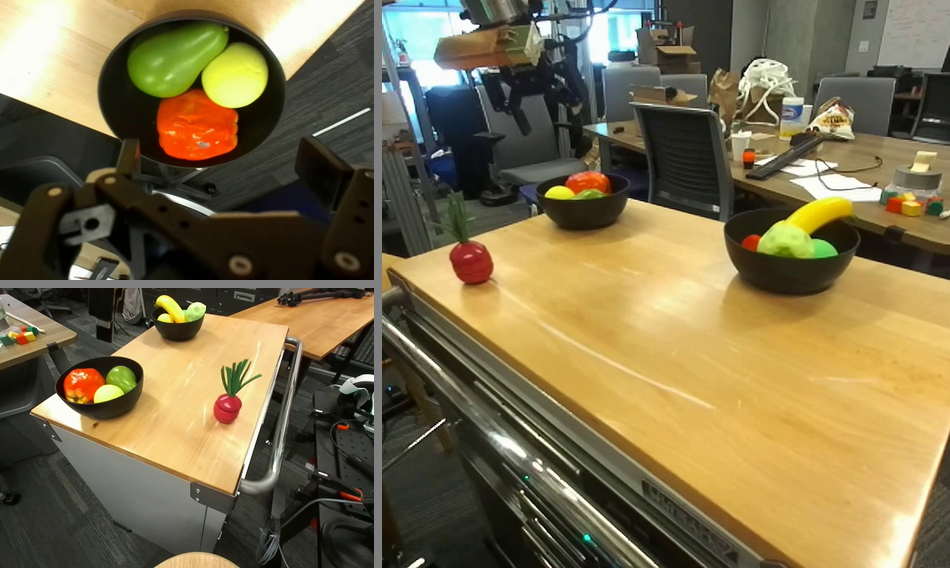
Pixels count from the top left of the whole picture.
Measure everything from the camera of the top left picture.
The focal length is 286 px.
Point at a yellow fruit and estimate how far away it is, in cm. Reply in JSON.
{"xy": [236, 75], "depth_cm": 24.5}
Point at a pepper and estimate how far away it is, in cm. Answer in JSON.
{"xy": [199, 128], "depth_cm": 26.8}
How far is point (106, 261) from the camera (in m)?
1.112
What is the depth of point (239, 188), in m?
1.855
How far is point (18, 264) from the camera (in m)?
0.073
